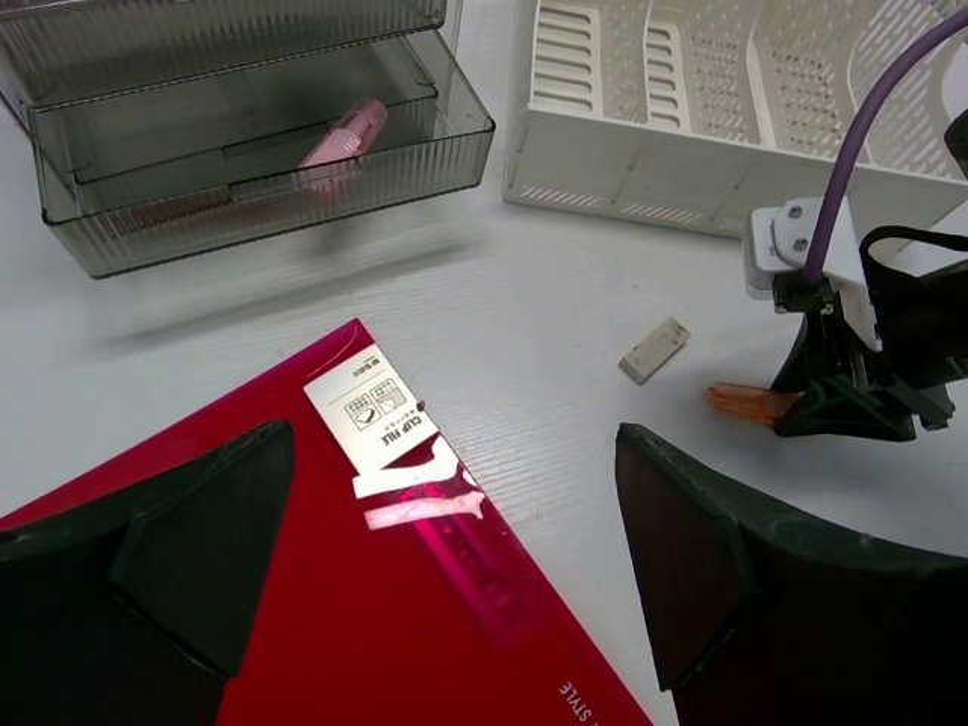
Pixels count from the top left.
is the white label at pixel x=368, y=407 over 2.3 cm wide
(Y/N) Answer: Y
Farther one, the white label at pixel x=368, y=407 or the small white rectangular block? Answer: the small white rectangular block
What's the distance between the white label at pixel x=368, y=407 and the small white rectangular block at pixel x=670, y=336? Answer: about 21.4 cm
